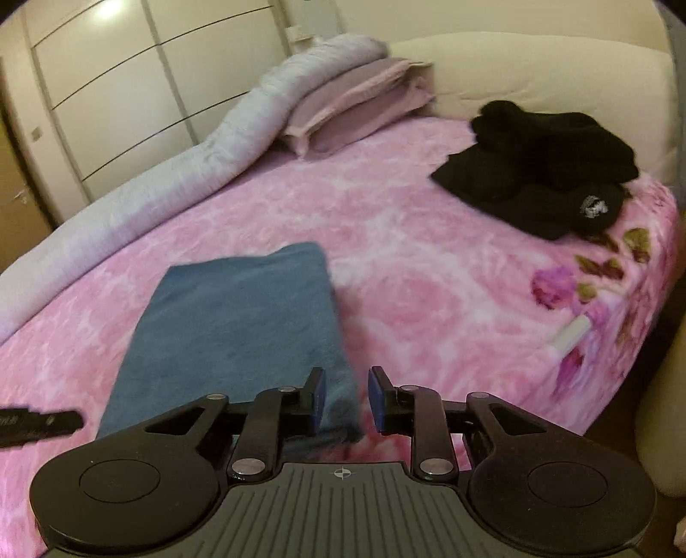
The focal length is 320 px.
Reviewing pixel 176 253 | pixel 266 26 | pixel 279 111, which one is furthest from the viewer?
pixel 266 26

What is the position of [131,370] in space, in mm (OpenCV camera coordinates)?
(-219, 80, 272)

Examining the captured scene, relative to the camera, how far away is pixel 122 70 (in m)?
1.184

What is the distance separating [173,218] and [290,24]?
5.301 ft

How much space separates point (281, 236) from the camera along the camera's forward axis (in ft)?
1.657

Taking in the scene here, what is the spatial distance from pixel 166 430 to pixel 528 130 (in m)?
0.451

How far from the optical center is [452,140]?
2.092 feet

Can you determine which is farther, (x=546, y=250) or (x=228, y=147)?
(x=228, y=147)

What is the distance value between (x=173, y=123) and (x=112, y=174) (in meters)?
0.479

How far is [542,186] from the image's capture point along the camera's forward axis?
0.336 m

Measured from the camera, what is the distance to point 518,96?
548 mm

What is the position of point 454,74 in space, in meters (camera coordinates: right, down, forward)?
(0.299, -0.589, 0.682)

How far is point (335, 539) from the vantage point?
0.128 feet

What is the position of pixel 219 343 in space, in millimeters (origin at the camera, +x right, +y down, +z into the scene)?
(-106, 43, 257)

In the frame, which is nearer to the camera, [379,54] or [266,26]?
[379,54]

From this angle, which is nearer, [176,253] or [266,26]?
[176,253]

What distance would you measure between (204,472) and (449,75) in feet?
3.133

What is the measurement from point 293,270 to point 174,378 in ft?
0.483

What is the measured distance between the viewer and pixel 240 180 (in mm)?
802

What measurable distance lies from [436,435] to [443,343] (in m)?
0.205

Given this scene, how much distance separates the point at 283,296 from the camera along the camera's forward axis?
27.4cm

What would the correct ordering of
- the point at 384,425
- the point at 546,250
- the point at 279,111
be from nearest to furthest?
the point at 384,425 < the point at 546,250 < the point at 279,111

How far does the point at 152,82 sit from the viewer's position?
4.348 feet
